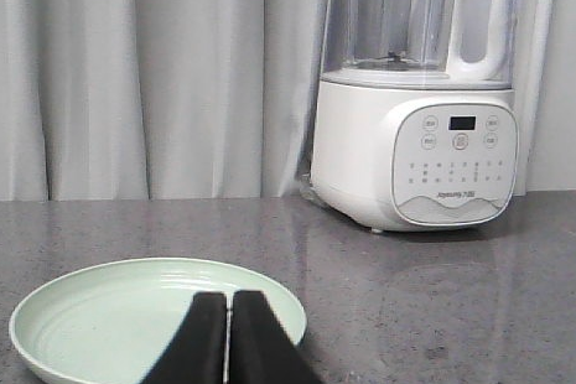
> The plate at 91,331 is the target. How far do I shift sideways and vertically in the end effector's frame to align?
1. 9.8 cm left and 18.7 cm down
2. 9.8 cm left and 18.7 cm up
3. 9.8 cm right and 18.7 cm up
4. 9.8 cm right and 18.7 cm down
1
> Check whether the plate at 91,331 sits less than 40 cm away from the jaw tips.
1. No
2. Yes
2
